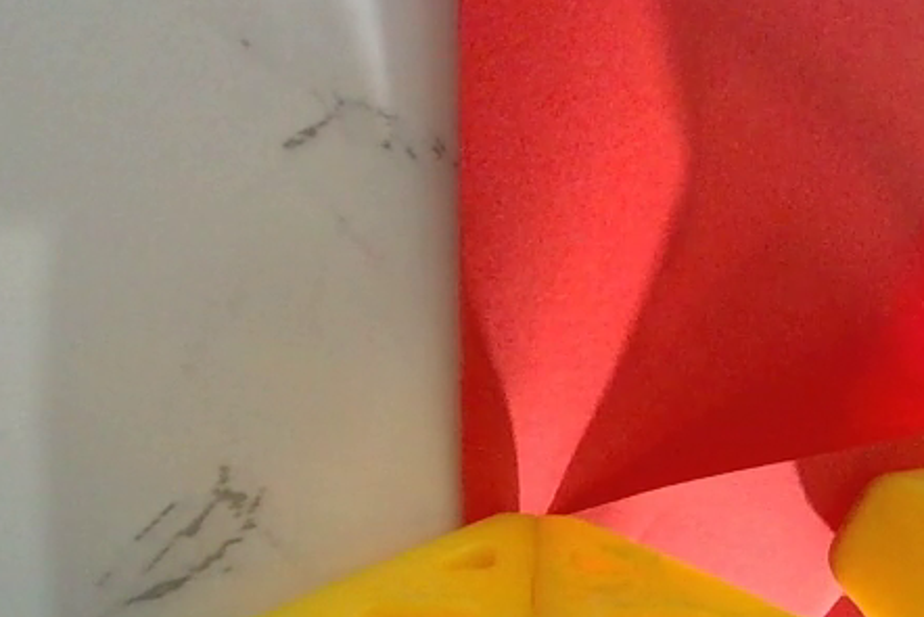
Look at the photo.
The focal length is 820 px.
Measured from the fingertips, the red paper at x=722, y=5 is 6.7 cm away.
